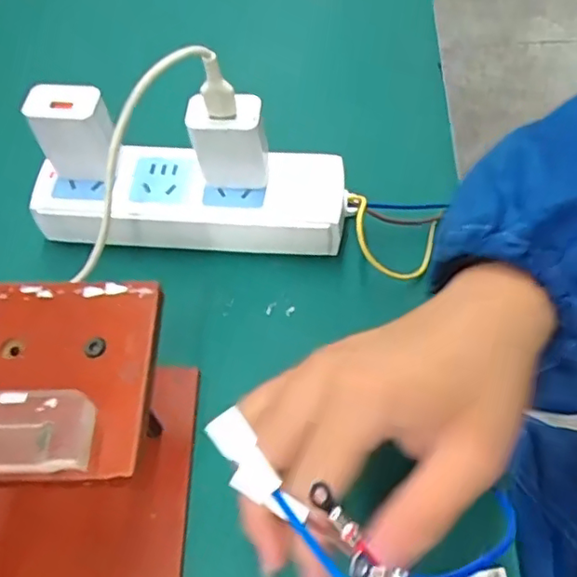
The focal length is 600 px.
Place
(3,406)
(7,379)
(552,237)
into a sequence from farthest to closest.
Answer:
(552,237), (7,379), (3,406)

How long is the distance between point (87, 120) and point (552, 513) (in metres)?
0.381

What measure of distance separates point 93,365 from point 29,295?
40 millimetres

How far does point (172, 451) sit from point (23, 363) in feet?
0.323

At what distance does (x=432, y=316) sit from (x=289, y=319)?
0.306ft

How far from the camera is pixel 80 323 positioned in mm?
215

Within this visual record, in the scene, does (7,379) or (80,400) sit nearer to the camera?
(80,400)

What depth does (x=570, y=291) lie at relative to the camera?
243 millimetres

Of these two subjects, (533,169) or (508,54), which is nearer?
(533,169)

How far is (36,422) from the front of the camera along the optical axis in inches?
6.98

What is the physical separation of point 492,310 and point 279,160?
5.93 inches

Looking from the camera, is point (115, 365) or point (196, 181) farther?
point (196, 181)

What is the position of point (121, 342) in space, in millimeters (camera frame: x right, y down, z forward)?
(-59, 19, 210)

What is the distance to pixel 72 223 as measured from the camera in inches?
13.08

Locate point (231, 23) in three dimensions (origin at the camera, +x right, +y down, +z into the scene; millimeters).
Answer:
(-66, -304, 688)

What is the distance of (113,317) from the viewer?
0.706ft

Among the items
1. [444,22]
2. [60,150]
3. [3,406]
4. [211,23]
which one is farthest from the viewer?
[444,22]

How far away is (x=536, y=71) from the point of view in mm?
1565

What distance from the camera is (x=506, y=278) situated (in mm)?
255

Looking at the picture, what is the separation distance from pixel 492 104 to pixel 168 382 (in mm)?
1314

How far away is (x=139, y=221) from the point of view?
322 mm

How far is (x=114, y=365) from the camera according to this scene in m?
0.207

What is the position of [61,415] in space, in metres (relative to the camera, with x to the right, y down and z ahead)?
(-0.068, 0.038, 0.179)
